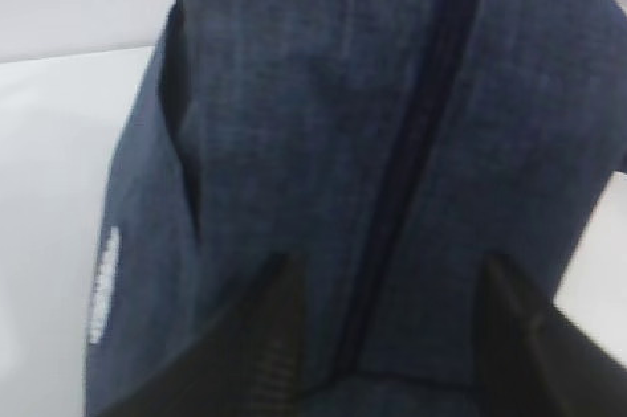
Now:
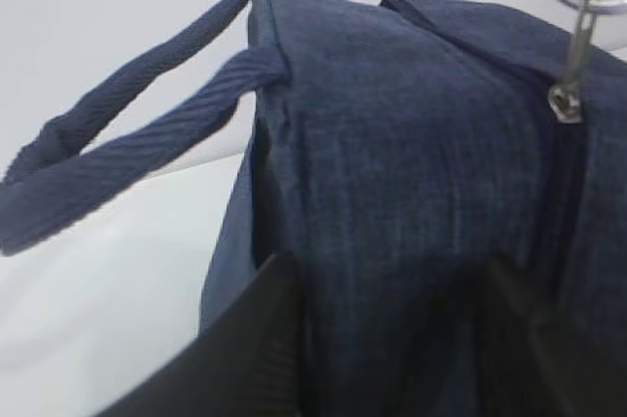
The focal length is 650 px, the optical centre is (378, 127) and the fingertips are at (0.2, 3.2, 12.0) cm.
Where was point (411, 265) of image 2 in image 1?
[299, 58]
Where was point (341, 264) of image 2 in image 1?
[230, 41]
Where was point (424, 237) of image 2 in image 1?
[314, 34]
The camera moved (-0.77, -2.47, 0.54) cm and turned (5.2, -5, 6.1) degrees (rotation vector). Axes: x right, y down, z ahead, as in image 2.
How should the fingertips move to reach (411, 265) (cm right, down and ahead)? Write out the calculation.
Same point in image 1: (299, 58)
Lens distortion: small
With the camera's turn undone = (299, 58) rotated by (-5.2, 5, -6.1) degrees = (353, 123)
Shift in y = 123 - 265 = -142 px
Pixels from centre = 123 - 127 = -4 px
Depth = (focal length * move down - pixels from centre * move ahead) / shift = (650 * (-2.47) - (-4) * 0.54) / (-142) = (-1605.5 - (-2.16)) / (-142) = -1603.34 / (-142) = 11.3 cm
Right of the camera = (x - centre x) * depth / focal length = (411 - 378) * 11.3 / 650 = 0.6 cm
Down from the camera = (y - centre y) * depth / focal length = (265 - 127) * 11.3 / 650 = 2.4 cm
From the fingertips = (right, down, depth) - fingertips = (0.6, 2.4, 11.3) - (0.2, 3.2, 12.0) = (0.4, -0.8, -0.7) cm
Would the fingertips close on that exact spot? yes
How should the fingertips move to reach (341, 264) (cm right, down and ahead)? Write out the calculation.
Same point in image 1: (230, 41)
Lens distortion: small
With the camera's turn undone = (230, 41) rotated by (-5.2, 5, -6.1) degrees = (284, 114)
Shift in y = 114 - 264 = -150 px
Pixels from centre = 114 - 127 = -13 px
Depth = (focal length * move down - pixels from centre * move ahead) / shift = (650 * (-2.47) - (-13) * 0.54) / (-150) = (-1605.5 - (-7.02)) / (-150) = -1598.48 / (-150) = 10.7 cm
Right of the camera = (x - centre x) * depth / focal length = (341 - 378) * 10.7 / 650 = -0.6 cm
Down from the camera = (y - centre y) * depth / focal length = (264 - 127) * 10.7 / 650 = 2.3 cm
From the fingertips = (right, down, depth) - fingertips = (-0.6, 2.3, 10.7) - (0.2, 3.2, 12.0) = (-0.8, -0.9, -1.3) cm
Would the fingertips close on that exact spot? maybe
